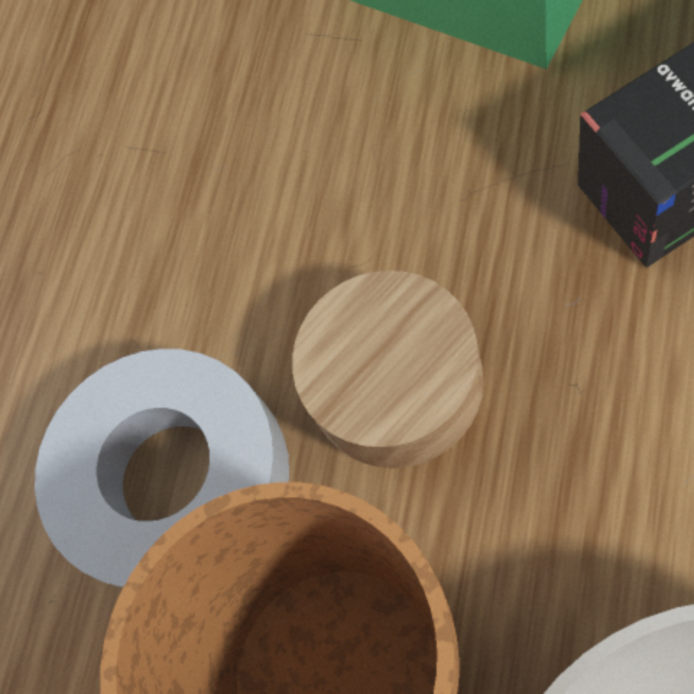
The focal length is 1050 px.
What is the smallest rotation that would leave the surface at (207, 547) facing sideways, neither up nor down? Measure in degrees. ~3 degrees.
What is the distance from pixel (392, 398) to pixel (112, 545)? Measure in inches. ~3.3 inches.
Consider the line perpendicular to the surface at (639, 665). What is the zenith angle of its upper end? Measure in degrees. ~62 degrees.
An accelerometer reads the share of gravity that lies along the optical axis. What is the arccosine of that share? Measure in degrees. ~23 degrees.
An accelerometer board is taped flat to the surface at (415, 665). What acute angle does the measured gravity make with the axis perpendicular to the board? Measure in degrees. ~0 degrees.
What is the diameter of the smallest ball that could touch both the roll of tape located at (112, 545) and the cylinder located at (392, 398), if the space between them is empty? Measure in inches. ~0.4 inches.
